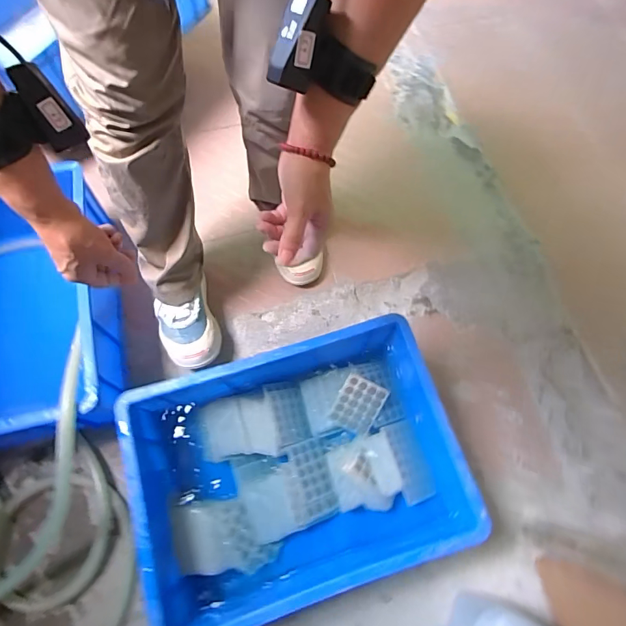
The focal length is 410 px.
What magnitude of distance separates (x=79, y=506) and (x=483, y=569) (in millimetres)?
736

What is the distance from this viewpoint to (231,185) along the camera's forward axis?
108.0cm

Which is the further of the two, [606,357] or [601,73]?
[601,73]

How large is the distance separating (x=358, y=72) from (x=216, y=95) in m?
0.819

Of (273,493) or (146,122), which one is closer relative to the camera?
(146,122)

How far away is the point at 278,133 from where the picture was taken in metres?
0.542

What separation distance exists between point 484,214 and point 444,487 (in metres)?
0.633

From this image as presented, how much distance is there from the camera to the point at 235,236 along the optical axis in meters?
0.914

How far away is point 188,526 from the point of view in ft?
2.114

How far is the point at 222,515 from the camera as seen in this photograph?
0.656 meters

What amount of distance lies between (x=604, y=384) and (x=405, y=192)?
1.960ft

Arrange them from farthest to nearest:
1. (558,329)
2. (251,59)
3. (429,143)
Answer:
(429,143)
(558,329)
(251,59)

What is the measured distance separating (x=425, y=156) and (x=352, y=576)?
92.2cm

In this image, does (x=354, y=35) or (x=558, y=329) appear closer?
(x=354, y=35)

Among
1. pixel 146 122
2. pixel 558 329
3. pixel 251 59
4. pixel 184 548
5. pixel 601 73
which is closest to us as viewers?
pixel 251 59

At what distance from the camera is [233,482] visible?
27.05 inches

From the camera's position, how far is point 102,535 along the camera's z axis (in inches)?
26.70

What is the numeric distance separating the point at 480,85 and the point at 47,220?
1.400 meters

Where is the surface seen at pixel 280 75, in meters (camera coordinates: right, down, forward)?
(-0.026, -0.195, 0.333)

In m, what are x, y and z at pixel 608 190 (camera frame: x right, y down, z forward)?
(0.868, -0.359, 1.192)

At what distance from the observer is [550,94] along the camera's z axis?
4.339 ft

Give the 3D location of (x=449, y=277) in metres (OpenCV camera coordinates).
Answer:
(0.302, -0.078, 0.893)

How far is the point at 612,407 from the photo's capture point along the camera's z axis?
0.809 meters
